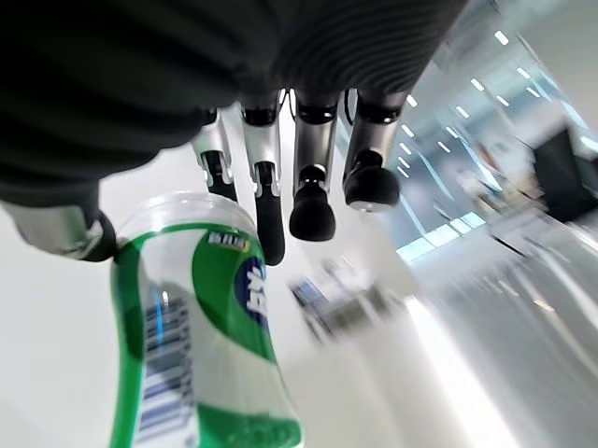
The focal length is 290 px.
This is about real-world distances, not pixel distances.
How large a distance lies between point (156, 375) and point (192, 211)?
5.0 cm

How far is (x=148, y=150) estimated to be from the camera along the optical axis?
0.066 metres

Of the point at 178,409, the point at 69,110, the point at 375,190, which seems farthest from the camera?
the point at 375,190

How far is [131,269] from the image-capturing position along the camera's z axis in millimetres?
92

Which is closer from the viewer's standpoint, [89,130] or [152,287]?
[89,130]

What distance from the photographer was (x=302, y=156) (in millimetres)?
126

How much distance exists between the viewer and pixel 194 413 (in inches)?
2.85

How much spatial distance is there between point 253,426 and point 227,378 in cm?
1.3

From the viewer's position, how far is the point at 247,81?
68mm

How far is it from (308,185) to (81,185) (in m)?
0.084

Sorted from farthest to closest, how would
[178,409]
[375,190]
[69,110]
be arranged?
[375,190] → [178,409] → [69,110]

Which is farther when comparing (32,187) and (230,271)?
(230,271)

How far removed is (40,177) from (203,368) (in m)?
0.057

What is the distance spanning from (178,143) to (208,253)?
0.036 m

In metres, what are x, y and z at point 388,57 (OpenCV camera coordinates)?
(0.024, -0.043, 0.070)

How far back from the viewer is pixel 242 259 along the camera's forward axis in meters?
0.098

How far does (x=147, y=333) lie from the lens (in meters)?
0.083

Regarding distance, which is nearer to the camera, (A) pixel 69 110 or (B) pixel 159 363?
(A) pixel 69 110

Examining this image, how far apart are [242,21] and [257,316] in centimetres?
7.4

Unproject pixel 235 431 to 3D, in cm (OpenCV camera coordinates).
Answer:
(-1.2, 4.7, 7.2)

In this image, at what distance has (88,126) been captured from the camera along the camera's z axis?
0.180ft

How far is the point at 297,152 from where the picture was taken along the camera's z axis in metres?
0.127

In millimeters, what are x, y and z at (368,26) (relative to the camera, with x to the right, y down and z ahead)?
(17, -43, 60)
